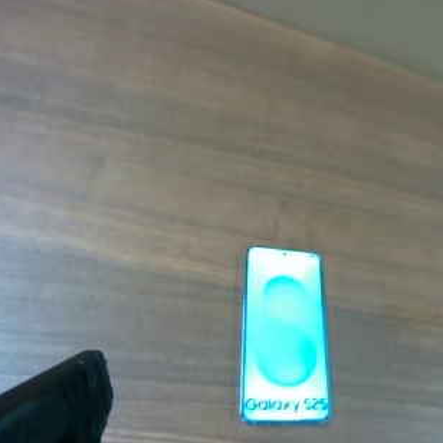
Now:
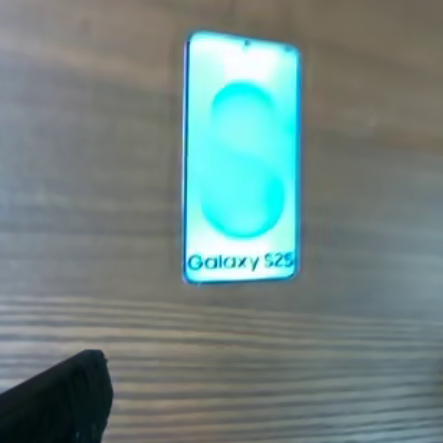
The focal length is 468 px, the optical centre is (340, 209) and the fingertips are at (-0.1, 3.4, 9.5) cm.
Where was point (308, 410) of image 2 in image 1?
out of view
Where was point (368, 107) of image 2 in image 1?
[375, 291]
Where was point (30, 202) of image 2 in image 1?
[140, 358]
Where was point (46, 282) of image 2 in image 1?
[142, 419]
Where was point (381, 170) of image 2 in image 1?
[391, 336]
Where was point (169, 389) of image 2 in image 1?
out of view
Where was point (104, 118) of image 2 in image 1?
[192, 302]
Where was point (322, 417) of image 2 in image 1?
out of view
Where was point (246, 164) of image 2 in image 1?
[287, 331]
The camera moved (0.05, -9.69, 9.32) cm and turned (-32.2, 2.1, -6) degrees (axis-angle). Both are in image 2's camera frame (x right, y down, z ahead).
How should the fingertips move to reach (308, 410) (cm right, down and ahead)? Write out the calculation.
Match in image 1: out of view, so can't triangulate
Estimated depth ≈ 30.2 cm
Right of the camera = (x - centre x) × depth / focal length = (308 - 340) × 30.2 / 468 = -2.1 cm
Down from the camera = (y - centre y) × depth / focal length = (410 - 209) × 30.2 / 468 = 13.0 cm
Offset = (right, down, depth) - fingertips = (-2.1, 13.0, 30.2) - (-0.1, 3.4, 9.5) = (-2.0, 9.6, 20.7) cm
Is that point where the fingertips would close? no
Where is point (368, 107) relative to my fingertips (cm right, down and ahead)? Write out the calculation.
Match in image 1: (375, 291)
Lens distortion: small
With the camera's turn undone = (375, 291) rotated by (32.2, -2.1, 6) degrees = (364, 21)
Parallax in y = 21 - 107 = -86 px
Pixels from centre = 21 - 209 = -188 px
Depth = (focal length × move down - pixels from centre × move ahead) / parallax = (468 × (-9.69) - (-188) × 9.32) / (-86) = (-4534.92 - (-1752.16)) / (-86) = -2782.76 / (-86) = 32.4 cm
Right of the camera = (x - centre x) × depth / focal length = (368 - 340) × 32.4 / 468 = 1.9 cm
Down from the camera = (y - centre y) × depth / focal length = (107 - 209) × 32.4 / 468 = -7.1 cm
Offset = (right, down, depth) - fingertips = (1.9, -7.1, 32.4) - (-0.1, 3.4, 9.5) = (2.0, -10.5, 22.9) cm
Is that point where the fingertips would close? no
